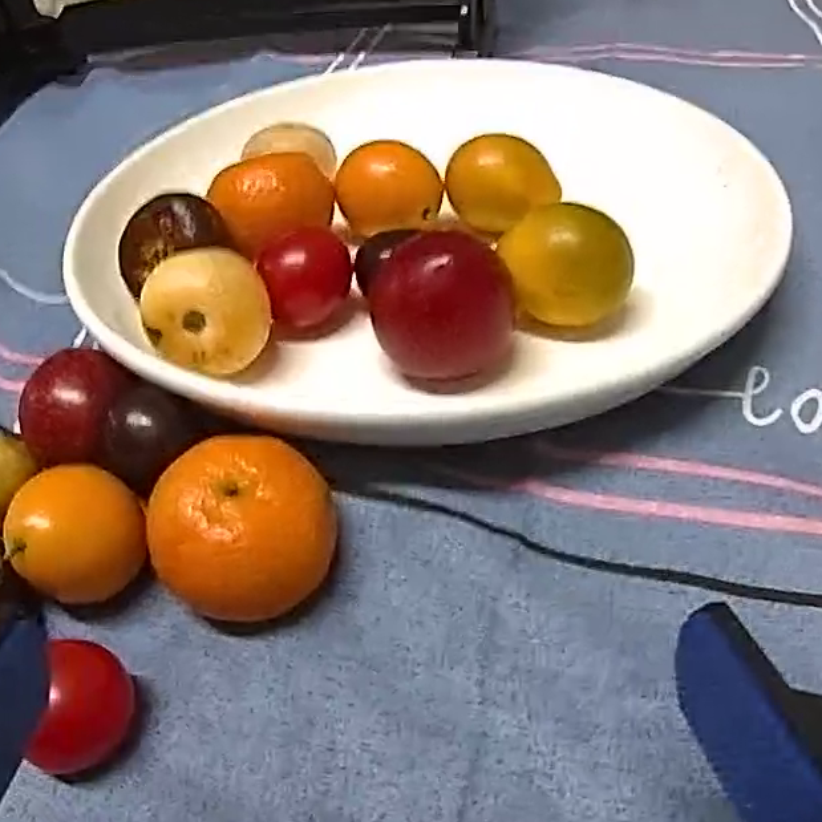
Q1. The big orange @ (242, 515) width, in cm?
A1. 4

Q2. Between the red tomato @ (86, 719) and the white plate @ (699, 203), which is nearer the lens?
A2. red tomato

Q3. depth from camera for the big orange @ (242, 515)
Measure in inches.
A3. 7

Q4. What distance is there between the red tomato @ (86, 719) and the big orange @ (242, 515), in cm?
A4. 6

